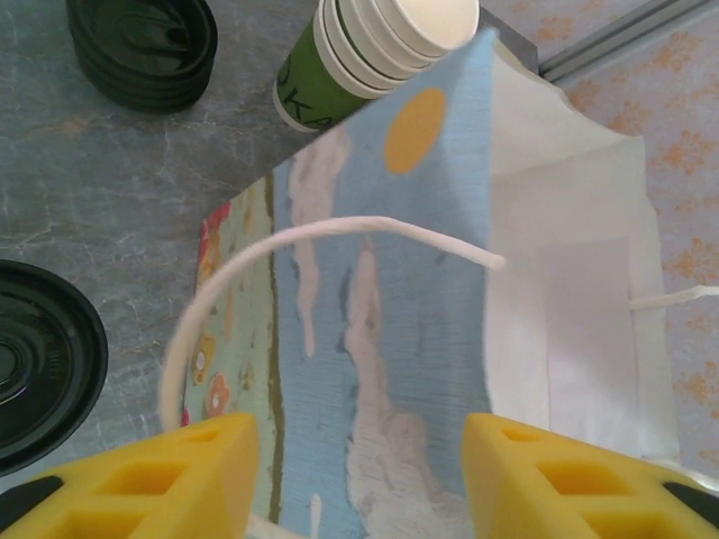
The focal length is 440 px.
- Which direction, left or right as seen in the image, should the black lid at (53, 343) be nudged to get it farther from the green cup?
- Left.
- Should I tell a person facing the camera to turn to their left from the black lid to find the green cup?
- Yes.
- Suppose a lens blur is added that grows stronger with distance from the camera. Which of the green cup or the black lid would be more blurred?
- The green cup.
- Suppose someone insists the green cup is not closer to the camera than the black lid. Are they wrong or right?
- Right.
